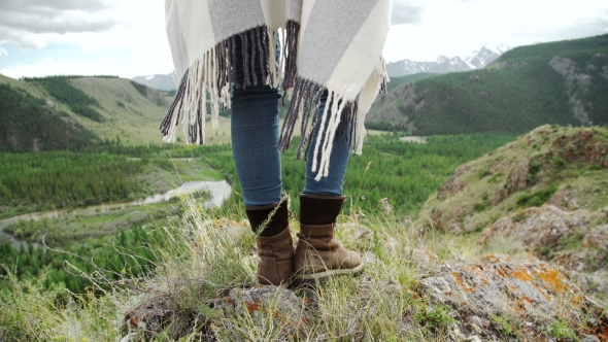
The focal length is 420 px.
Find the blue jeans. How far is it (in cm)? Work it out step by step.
Position in the image: (266, 144)
Endpoints: (233, 89), (317, 194)
Size in pixels = √((317 − 233)² + (194 − 89)²) = 134 px
Real size ≈ 39.5 cm
Distance from the camera = focal length × real size / size in pixels = 420 × 39.5 / 134 = 123.8 cm
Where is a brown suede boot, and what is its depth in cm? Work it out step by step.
Position in the image: (273, 243)
Endpoints: (269, 205), (277, 285)
Size in pixels = √((277 − 269)² + (285 − 205)²) = 80 px
Real size ≈ 25.7 cm
Distance from the camera = focal length × real size / size in pixels = 420 × 25.7 / 80 = 134.9 cm
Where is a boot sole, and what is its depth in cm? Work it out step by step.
Position in the image: (325, 276)
Endpoints: (293, 281), (363, 267)
Size in pixels = √((363 − 293)² + (281 − 267)²) = 71 px
Real size ≈ 22.8 cm
Distance from the camera = focal length × real size / size in pixels = 420 × 22.8 / 71 = 134.9 cm
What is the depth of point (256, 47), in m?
1.14
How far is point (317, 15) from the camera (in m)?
1.10
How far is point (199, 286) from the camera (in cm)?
130.4
